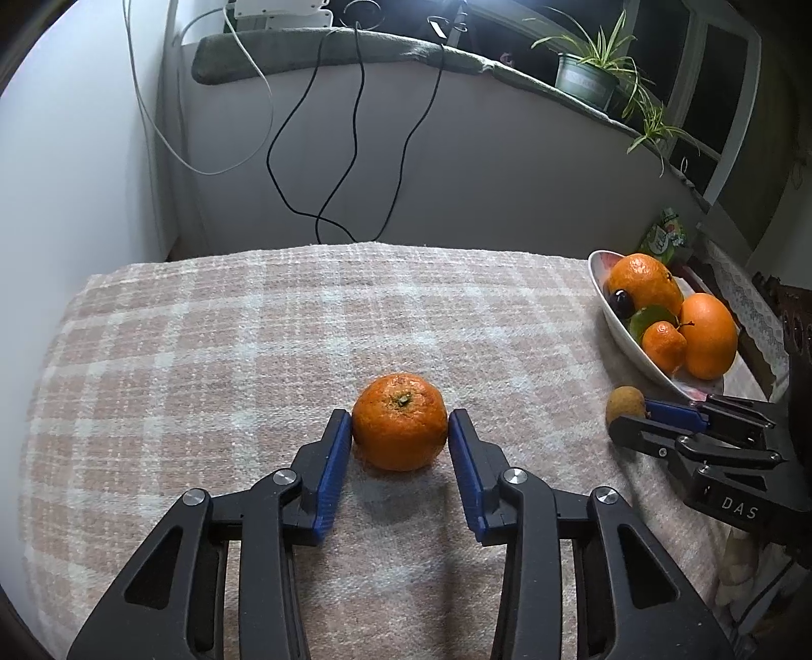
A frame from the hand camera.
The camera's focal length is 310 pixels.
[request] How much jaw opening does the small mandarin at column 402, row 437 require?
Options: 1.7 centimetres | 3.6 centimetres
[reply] 3.6 centimetres
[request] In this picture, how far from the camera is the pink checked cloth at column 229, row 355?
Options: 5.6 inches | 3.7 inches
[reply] 5.6 inches
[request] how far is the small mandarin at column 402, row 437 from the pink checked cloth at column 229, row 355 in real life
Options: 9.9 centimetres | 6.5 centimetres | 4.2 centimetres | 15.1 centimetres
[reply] 9.9 centimetres
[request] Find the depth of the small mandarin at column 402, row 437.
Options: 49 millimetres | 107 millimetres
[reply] 107 millimetres
